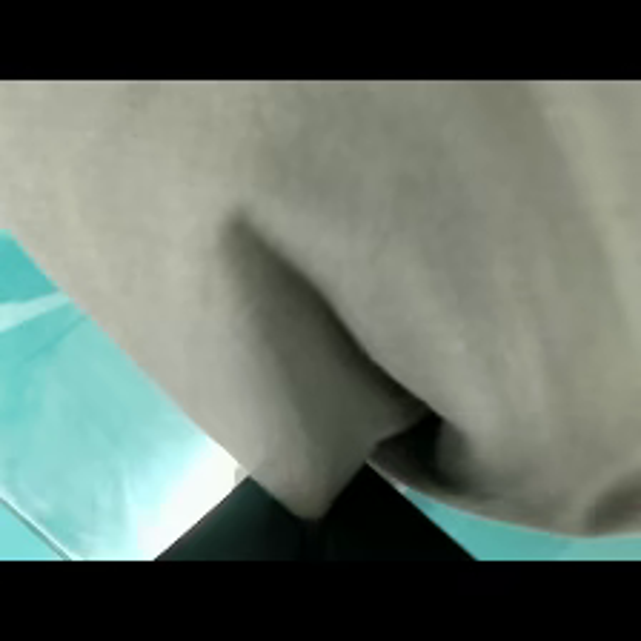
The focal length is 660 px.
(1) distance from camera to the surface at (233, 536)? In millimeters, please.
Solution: 111 mm
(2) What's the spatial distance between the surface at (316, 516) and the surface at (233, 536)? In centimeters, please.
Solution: 1.9 cm
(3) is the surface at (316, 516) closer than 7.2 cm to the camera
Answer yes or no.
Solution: No
